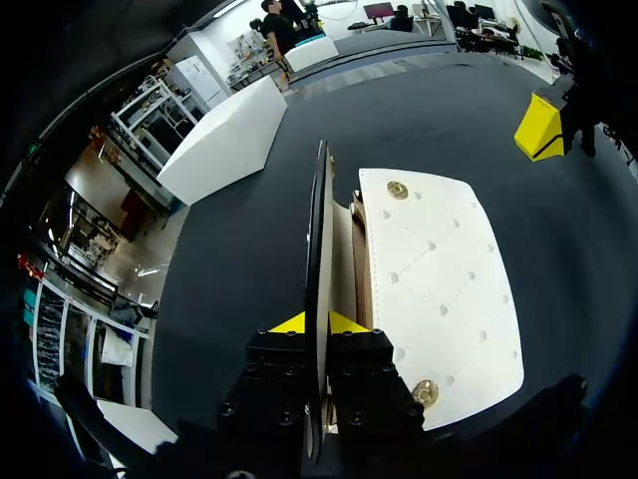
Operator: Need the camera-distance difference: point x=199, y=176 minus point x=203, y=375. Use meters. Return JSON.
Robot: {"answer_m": 0.221}
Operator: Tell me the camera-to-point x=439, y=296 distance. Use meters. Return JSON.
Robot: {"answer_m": 0.111}
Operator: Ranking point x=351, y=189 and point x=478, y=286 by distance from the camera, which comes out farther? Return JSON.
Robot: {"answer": "point x=351, y=189"}
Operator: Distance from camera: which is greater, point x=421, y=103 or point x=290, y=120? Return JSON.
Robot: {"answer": "point x=290, y=120"}
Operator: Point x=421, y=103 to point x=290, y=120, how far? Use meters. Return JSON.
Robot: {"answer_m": 0.373}
